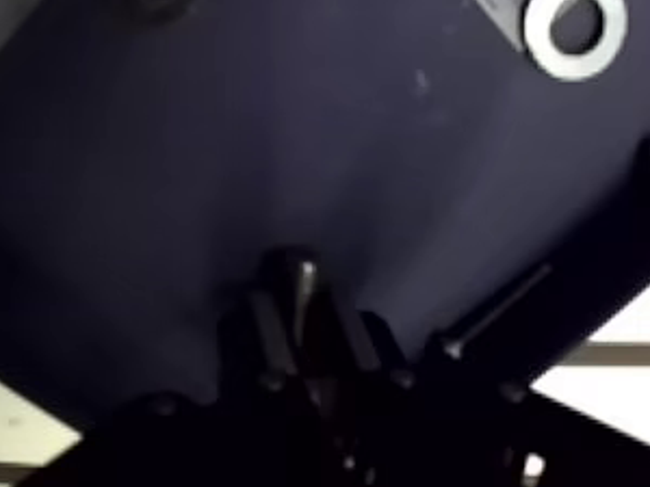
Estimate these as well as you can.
Question: What is the depth value of the spot at pixel x=215, y=27?
Answer: 0.152 m

Question: Looking at this photo, what's the depth of the spot at pixel x=22, y=180?
Answer: 0.159 m

Question: depth of the bright silver washer at x=577, y=20
Answer: 0.163 m

Question: delta depth the spot at pixel x=612, y=399 vs the spot at pixel x=625, y=278?
Answer: 0.059 m

Question: Where along the depth axis is the spot at pixel x=456, y=100, counting from the camera?
Answer: 0.169 m

Question: I'd like the distance from the camera to the dark flat tray at x=321, y=109.
Answer: 0.164 m

Question: Camera-to-spot at pixel x=304, y=107 range?
Answer: 0.164 m

Question: Camera distance of the spot at pixel x=460, y=104?
Answer: 0.169 m

